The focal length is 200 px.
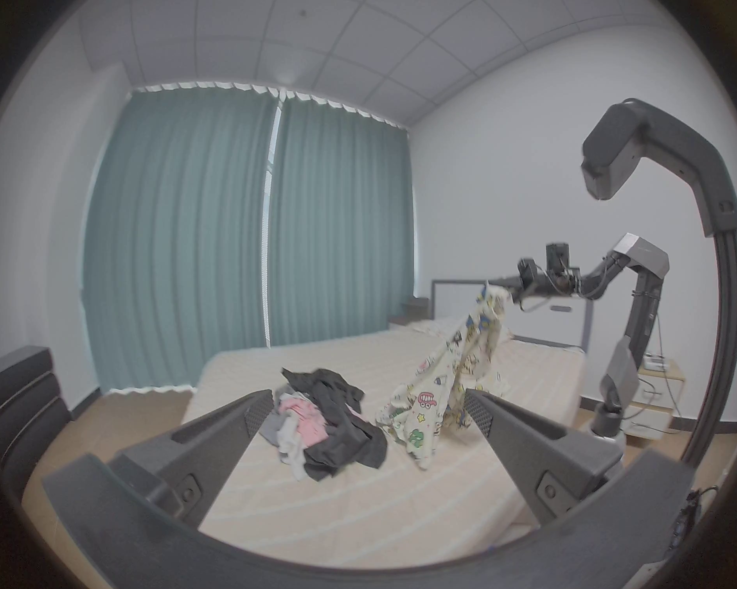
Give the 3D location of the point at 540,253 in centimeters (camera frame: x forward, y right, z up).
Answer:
(117.1, 123.7, 29.6)

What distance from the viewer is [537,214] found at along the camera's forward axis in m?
1.155

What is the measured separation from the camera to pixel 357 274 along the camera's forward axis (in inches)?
78.74

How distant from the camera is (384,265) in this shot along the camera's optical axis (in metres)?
2.164

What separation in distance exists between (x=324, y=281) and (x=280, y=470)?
61.36 inches

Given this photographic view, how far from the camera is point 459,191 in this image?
175.0 cm

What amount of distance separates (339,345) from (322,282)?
644 mm

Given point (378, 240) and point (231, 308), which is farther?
point (378, 240)

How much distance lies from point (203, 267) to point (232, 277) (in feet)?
0.820

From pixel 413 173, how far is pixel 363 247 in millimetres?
1233

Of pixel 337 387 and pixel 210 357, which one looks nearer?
pixel 337 387

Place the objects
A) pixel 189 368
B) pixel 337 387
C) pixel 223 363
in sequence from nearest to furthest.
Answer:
pixel 337 387
pixel 223 363
pixel 189 368

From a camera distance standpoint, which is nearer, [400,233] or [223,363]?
[223,363]

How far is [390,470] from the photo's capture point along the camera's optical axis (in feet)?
1.326

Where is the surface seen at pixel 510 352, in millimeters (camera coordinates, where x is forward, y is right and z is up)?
(1097, 897, -369)

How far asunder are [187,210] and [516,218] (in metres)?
2.589

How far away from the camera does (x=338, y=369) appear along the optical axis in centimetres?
103.5

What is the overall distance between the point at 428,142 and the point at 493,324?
2.516 metres

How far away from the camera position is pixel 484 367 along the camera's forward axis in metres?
0.411

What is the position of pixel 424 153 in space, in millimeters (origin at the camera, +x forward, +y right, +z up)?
(2073, 672, 1680)

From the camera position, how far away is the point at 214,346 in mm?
1351

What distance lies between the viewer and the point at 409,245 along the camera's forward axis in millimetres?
2327

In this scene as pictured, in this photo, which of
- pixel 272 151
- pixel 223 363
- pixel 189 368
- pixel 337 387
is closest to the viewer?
pixel 337 387
